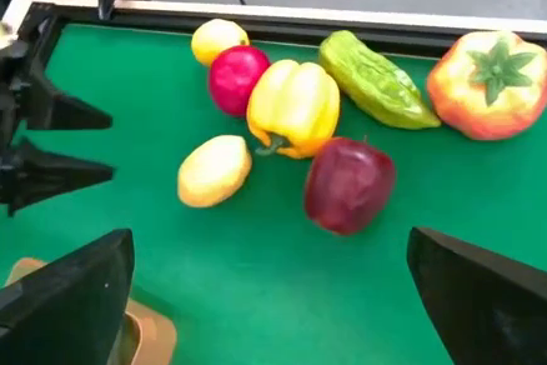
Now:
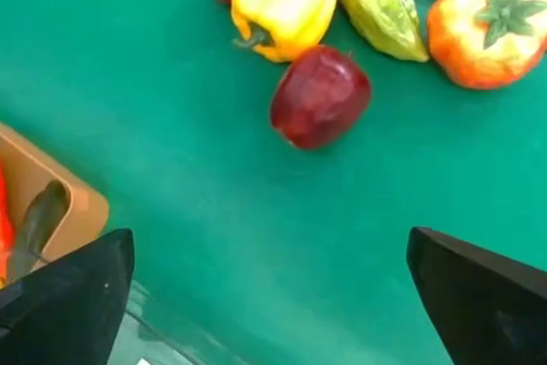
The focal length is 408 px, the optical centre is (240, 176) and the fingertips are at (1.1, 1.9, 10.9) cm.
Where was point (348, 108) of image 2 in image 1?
[377, 188]
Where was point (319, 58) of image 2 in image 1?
[337, 150]
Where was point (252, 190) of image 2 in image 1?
[306, 284]
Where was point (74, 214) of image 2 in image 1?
[144, 346]
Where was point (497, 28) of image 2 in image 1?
[494, 85]
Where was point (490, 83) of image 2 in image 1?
[505, 132]
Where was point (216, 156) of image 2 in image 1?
[265, 258]
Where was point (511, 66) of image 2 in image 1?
[520, 114]
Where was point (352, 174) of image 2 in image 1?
[399, 247]
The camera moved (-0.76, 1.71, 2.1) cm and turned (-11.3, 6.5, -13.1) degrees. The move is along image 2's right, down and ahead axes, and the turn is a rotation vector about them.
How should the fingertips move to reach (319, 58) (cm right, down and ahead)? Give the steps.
In image 1: (337, 150)
Lens distortion: small
With the camera's turn undone = (337, 150) rotated by (11.3, -6.5, 13.1) degrees = (304, 87)
Disparity in y = 87 - 58 = 29 px
Pixels from centre = 87 - 176 = -89 px
Depth = (focal length · move down - pixels from centre · move ahead) / disparity = (408 · 1.71 - (-89) · 2.1) / 29 = (697.68 - (-186.9)) / 29 = 884.58 / 29 = 30.5 cm
Right of the camera = (x - centre x) · depth / focal length = (319 - 240) · 30.5 / 408 = 5.9 cm
Down from the camera = (y - centre y) · depth / focal length = (58 - 176) · 30.5 / 408 = -8.8 cm
Offset = (right, down, depth) - fingertips = (5.9, -8.8, 30.5) - (1.1, 1.9, 10.9) = (4.8, -10.7, 19.6) cm
Would closing now pinch that exact spot? no
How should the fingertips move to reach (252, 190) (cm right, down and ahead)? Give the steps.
In image 1: (306, 284)
Lens distortion: small
With the camera's turn undone = (306, 284) rotated by (11.3, -6.5, 13.1) degrees = (242, 208)
Disparity in y = 208 - 190 = 18 px
Pixels from centre = 208 - 176 = 32 px
Depth = (focal length · move down - pixels from centre · move ahead) / disparity = (408 · 1.71 - 32 · 2.1) / 18 = (697.68 - 67.2) / 18 = 630.48 / 18 = 35.0 cm
Right of the camera = (x - centre x) · depth / focal length = (252 - 240) · 35.0 / 408 = 1.0 cm
Down from the camera = (y - centre y) · depth / focal length = (190 - 176) · 35.0 / 408 = 1.2 cm
Offset = (right, down, depth) - fingertips = (1.0, 1.2, 35.0) - (1.1, 1.9, 10.9) = (-0.1, -0.7, 24.1) cm
Would closing now pinch that exact spot? no
